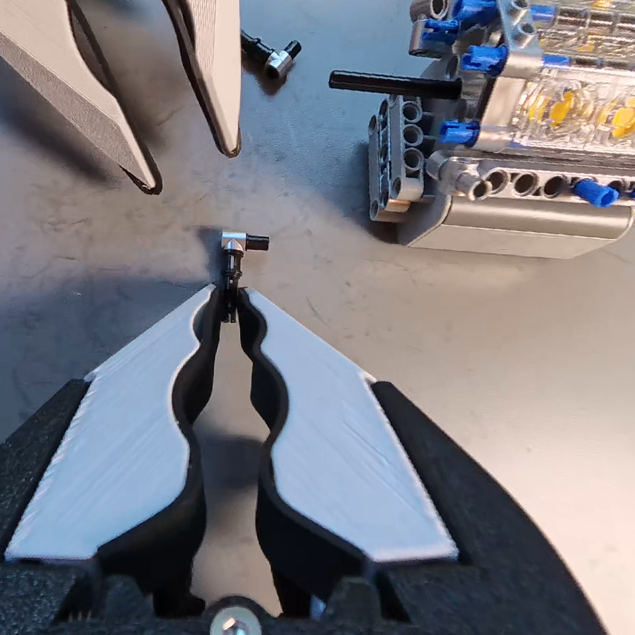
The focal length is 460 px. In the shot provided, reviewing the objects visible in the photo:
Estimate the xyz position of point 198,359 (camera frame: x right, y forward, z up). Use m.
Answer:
(-0.028, 0.100, -0.010)

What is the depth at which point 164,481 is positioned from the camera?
0.070m

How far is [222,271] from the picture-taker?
0.153 meters

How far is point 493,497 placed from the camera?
77 millimetres

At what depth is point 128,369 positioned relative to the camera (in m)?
0.093

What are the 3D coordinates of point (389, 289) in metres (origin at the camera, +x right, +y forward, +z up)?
(0.023, 0.173, 0.009)

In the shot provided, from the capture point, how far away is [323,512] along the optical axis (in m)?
0.069

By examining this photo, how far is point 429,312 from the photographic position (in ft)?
0.577

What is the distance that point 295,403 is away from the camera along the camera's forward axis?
0.298ft

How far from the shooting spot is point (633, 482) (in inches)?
7.36

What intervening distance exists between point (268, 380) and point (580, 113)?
97mm

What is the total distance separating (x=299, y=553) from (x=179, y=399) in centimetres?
3.8

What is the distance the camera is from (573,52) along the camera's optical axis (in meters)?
0.128

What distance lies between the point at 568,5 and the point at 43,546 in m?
0.166

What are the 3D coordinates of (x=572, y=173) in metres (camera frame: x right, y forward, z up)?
(0.061, 0.130, 0.035)
